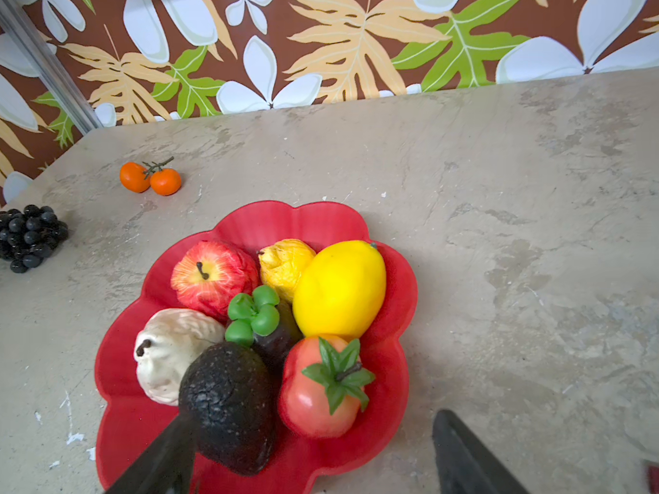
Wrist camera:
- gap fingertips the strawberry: 10 cm
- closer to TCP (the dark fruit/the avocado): the avocado
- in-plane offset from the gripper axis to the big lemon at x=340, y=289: right 2 cm, then down 4 cm
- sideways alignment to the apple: left 8 cm
